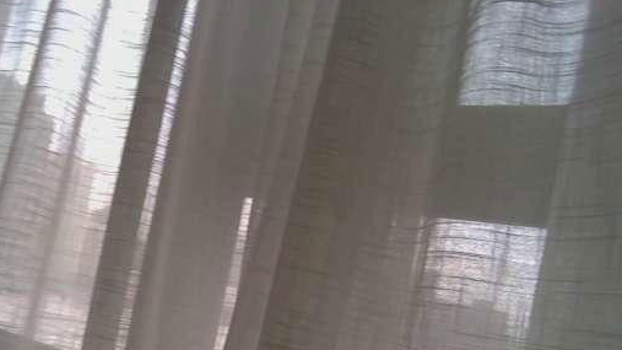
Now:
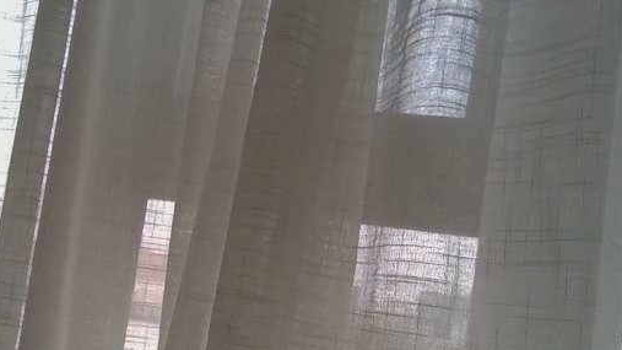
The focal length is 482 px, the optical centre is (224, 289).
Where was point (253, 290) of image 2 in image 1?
[310, 266]
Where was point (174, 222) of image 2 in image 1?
[252, 210]
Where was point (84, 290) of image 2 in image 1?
[174, 268]
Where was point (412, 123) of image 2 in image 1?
[474, 109]
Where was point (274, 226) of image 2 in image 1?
[332, 209]
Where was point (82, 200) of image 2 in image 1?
[177, 192]
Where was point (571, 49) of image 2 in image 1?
out of view
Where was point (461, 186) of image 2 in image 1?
[522, 167]
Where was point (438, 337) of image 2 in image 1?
[490, 315]
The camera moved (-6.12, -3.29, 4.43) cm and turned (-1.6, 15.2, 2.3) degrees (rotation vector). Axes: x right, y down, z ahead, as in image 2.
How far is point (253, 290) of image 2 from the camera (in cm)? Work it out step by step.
Same point in image 1: (310, 266)
Lens distortion: small
Corrected for the turn = (310, 266) rotated by (1.6, -15.2, -2.3) degrees = (180, 252)
Parallax in x = 180 - 253 = -73 px
Pixels from centre = 180 - 224 = -44 px
Depth = (focal length * move right - pixels from centre * move ahead) / parallax = (482 * (-6.12) - (-44) * 4.43) / (-73) = (-2949.84 - (-194.92)) / (-73) = -2754.92 / (-73) = 37.7 cm
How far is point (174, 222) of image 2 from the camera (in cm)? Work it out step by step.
Same point in image 1: (252, 210)
Lens distortion: small
Corrected for the turn = (252, 210) rotated by (1.6, -15.2, -2.3) degrees = (119, 196)
Parallax in x = 119 - 174 = -55 px
Pixels from centre = 119 - 224 = -105 px
Depth = (focal length * move right - pixels from centre * move ahead) / parallax = (482 * (-6.12) - (-105) * 4.43) / (-55) = (-2949.84 - (-465.15)) / (-55) = -2484.69 / (-55) = 45.2 cm
